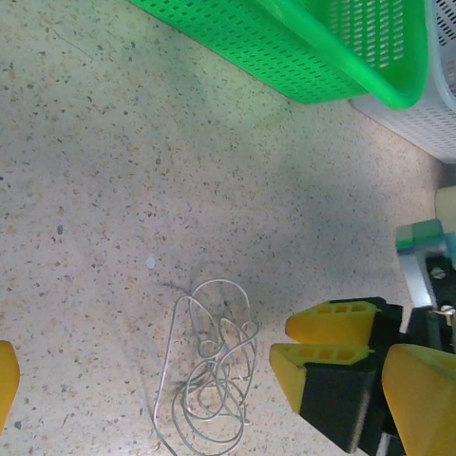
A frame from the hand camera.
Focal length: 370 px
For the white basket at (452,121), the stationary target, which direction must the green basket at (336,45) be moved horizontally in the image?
Right
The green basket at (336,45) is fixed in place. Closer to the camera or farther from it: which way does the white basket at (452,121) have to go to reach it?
Closer
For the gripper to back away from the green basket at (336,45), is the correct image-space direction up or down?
Down
